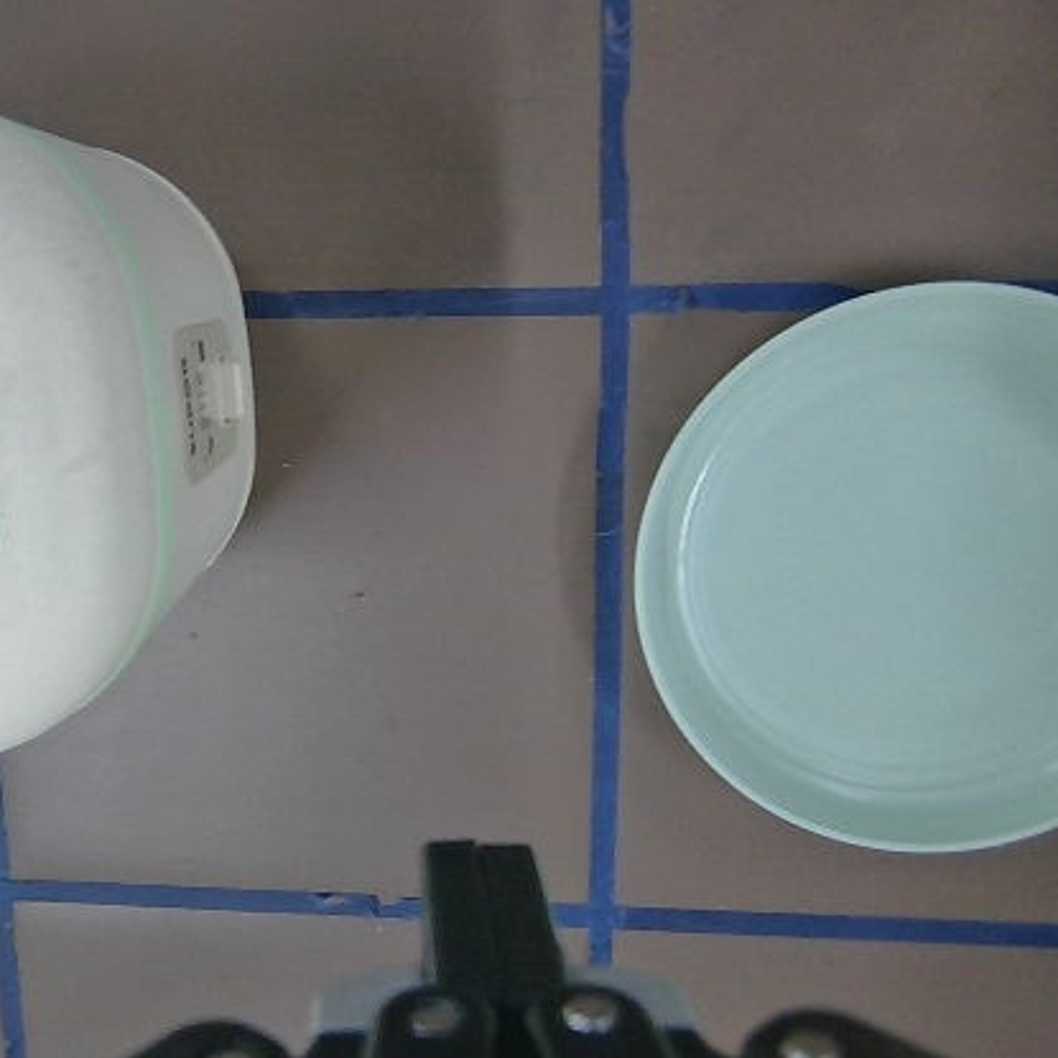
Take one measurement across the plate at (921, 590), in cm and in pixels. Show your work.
Real size ≈ 20.2 cm
Edges: (917, 286), (917, 850)
Apparent size = 850 - 286 = 564 px
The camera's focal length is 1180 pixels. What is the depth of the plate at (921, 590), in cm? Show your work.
Distance = focal length × real size / apparent size = 1180 × 20.2 / 564 = 42.3 cm
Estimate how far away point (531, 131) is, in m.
0.407
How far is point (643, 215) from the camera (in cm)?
40.8
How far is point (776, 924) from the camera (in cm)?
45.5
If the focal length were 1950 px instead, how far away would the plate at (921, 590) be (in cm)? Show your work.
Distance = focal length × real size / apparent size = 1950 × 20.2 / 564 = 69.8 cm
